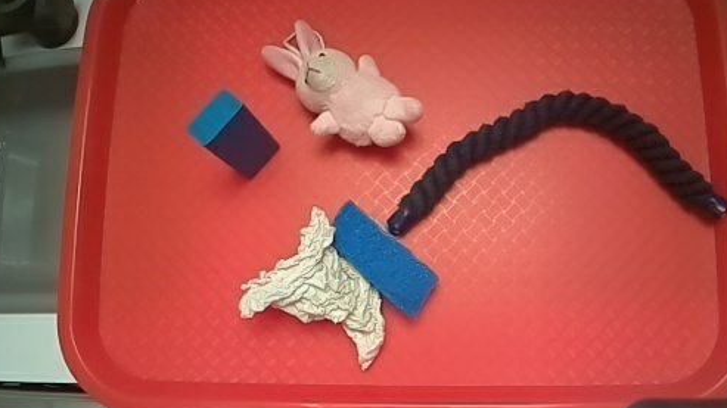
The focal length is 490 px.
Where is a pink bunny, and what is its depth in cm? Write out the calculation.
Pixel: (345, 96)
Edge pixels: (314, 114), (369, 54)
Size in the image = sqrt((369 - 314)^2 + (114 - 54)^2) = 81 px
Actual size: about 4.7 cm
Distance = focal length * actual size / size in the image = 490 * 4.7 / 81 = 28.4 cm
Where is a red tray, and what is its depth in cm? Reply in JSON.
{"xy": [120, 339], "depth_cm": 28.9}
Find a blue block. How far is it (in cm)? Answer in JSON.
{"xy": [233, 133], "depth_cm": 24.6}
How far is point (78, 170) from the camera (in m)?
0.288
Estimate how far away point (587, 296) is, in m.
0.283
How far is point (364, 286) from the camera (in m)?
0.271
